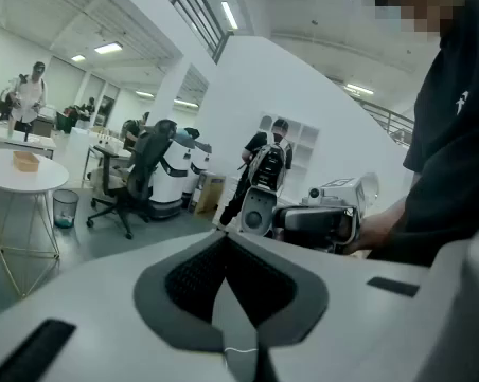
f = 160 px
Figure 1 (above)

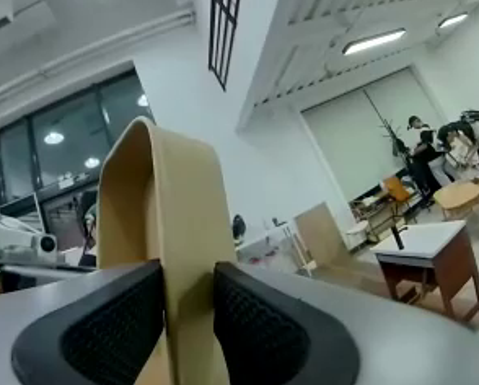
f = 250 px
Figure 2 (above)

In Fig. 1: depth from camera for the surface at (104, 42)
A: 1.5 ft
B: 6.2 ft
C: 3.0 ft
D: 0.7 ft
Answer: B
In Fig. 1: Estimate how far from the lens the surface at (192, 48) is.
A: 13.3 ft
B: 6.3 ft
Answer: B
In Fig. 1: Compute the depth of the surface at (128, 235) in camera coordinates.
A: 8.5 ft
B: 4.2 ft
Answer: B
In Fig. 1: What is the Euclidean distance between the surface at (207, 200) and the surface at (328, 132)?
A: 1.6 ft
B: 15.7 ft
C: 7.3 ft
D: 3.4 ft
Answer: C
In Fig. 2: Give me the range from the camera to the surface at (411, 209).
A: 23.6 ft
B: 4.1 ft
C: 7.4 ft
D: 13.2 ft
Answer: D
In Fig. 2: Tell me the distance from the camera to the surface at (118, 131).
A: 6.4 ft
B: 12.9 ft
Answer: B
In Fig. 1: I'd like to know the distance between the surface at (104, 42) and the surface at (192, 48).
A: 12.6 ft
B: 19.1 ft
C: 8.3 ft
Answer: C
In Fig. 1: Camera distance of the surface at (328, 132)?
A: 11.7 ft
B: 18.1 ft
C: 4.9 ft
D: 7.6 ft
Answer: D
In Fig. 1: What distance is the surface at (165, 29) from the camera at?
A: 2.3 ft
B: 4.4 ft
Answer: B
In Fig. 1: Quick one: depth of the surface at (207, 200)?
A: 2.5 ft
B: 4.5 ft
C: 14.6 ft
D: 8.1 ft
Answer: D
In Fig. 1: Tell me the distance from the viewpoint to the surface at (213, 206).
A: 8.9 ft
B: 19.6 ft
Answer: A
